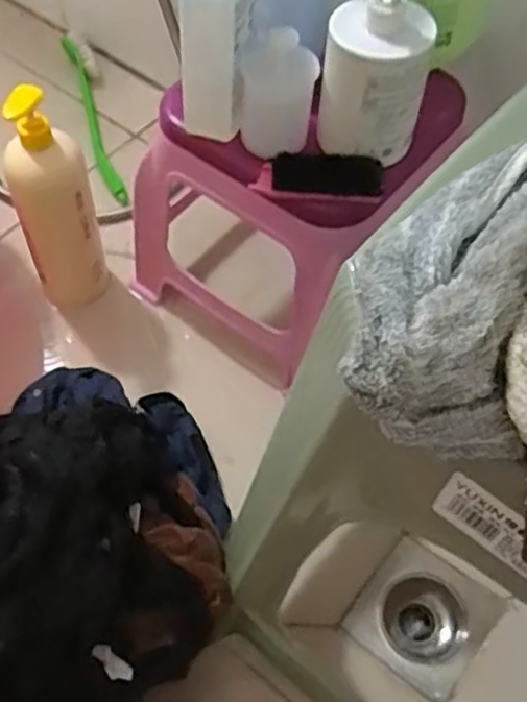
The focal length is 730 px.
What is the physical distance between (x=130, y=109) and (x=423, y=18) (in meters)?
0.60

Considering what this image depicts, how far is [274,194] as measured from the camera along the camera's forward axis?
0.64m

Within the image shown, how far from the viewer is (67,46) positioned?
110.9 centimetres

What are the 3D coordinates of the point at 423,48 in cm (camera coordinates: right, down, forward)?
(12.3, -23.4, 58.2)

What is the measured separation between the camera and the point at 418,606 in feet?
2.55

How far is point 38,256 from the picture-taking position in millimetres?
831

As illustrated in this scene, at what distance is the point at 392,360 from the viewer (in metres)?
0.23

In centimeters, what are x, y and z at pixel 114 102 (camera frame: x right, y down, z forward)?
(-22.0, -36.5, 109.0)

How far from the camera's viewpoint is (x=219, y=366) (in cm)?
84.9

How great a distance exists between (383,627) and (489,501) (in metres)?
0.48

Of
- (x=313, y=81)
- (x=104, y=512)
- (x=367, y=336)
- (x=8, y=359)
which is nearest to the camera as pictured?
(x=367, y=336)

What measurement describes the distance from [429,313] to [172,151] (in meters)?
0.52

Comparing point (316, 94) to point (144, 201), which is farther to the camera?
point (144, 201)

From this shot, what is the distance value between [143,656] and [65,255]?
46.6 centimetres

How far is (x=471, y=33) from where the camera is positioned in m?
0.72

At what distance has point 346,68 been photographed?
59.4 cm

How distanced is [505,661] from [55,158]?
657 mm

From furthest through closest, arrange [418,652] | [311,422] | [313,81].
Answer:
[418,652] > [313,81] > [311,422]

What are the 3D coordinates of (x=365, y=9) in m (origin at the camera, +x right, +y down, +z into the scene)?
(0.080, -0.268, 0.592)

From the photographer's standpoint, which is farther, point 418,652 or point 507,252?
point 418,652

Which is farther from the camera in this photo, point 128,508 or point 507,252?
point 128,508

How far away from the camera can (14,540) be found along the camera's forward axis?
51.2cm

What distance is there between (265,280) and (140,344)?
0.610 feet
